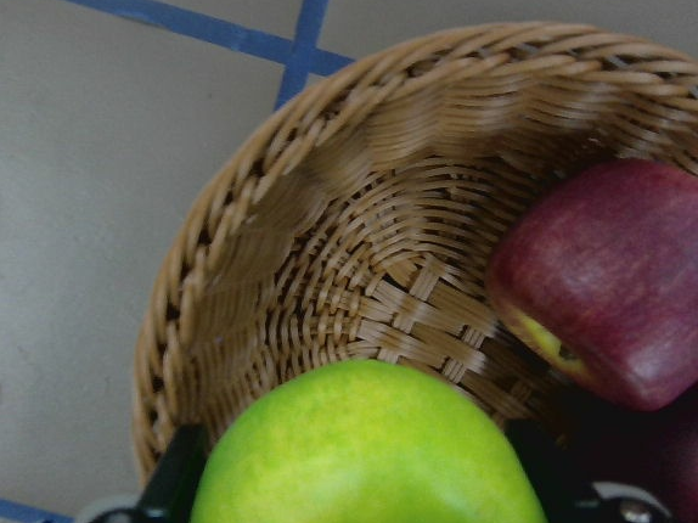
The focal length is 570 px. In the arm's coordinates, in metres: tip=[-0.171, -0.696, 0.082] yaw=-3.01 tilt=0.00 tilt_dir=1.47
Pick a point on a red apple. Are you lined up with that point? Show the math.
Red apple: pixel (594, 274)
Where the gripper would land: (340, 352)
Gap right in the image: about 0.074 m
Gap up in the image: about 0.044 m
Image right, in the arm's axes = (cos(yaw), sin(yaw)) = (cos(-3.01), sin(-3.01)) = (-0.991, -0.131)
Image up, in the arm's axes = (-sin(yaw), cos(yaw)) = (0.131, -0.991)
Move = gap right * image right + gap up * image up = 0.074 * (-0.991, -0.131) + 0.044 * (0.131, -0.991) = (-0.068, -0.053) m
New position = tip + move = (-0.171, -0.696) + (-0.068, -0.053) = (-0.239, -0.749) m
Distance to move = sqrt((-0.068)^2 + (-0.053)^2) = 0.086 m
Lined up (within 0.02 m)? 0.086 >= 0.02, so no
